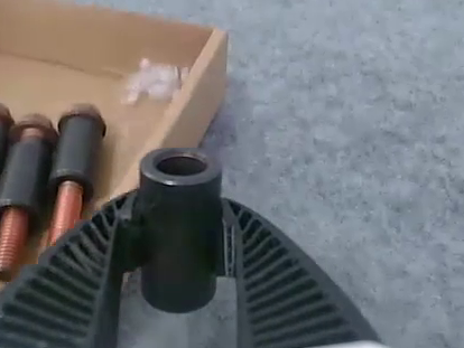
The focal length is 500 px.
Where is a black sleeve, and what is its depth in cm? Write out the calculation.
Position in the image: (177, 220)
Edges: (175, 148), (175, 312)
Size in the image = 312 - 148 = 164 px
Physical size ≈ 3.7 cm
Depth = focal length · physical size / size in the image = 500 · 3.7 / 164 = 11.3 cm
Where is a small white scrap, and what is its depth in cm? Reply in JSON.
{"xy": [154, 77], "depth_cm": 25.5}
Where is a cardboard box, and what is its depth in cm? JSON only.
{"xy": [205, 78], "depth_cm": 21.5}
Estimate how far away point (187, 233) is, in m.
0.107
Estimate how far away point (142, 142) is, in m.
0.230
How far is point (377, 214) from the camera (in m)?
0.205
